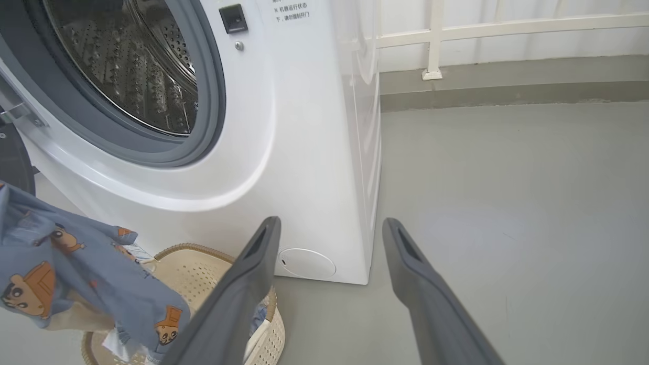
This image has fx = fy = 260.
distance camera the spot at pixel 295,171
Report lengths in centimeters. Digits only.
31.7

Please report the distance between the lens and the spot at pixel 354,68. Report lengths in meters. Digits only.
0.288

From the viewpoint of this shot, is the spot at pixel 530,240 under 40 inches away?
Yes

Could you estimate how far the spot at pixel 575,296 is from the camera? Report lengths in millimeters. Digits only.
414

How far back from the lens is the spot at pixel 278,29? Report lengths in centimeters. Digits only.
21.1

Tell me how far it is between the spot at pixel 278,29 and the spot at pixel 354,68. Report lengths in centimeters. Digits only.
10.5

